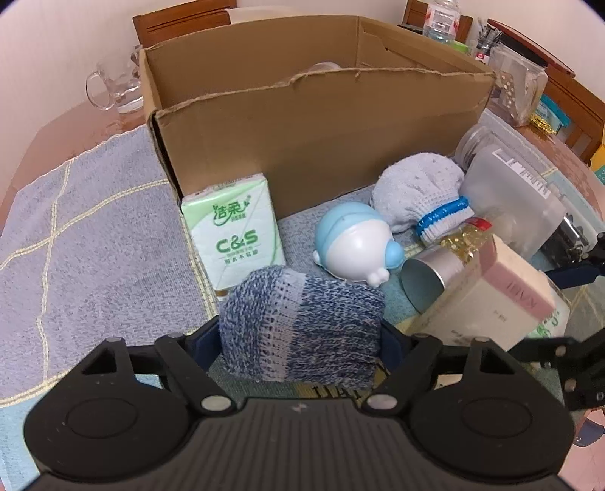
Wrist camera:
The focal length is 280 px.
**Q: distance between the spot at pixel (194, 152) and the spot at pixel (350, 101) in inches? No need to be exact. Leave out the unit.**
3

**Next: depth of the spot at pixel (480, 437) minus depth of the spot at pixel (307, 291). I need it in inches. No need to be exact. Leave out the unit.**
-3

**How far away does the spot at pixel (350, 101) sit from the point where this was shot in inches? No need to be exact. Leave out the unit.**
5

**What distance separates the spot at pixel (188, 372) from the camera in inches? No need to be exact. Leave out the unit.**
3

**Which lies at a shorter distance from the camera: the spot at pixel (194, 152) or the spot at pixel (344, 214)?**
spot at pixel (194, 152)

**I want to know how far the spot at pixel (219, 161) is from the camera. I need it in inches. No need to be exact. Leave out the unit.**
5

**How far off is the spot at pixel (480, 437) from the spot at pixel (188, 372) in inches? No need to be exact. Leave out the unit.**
3

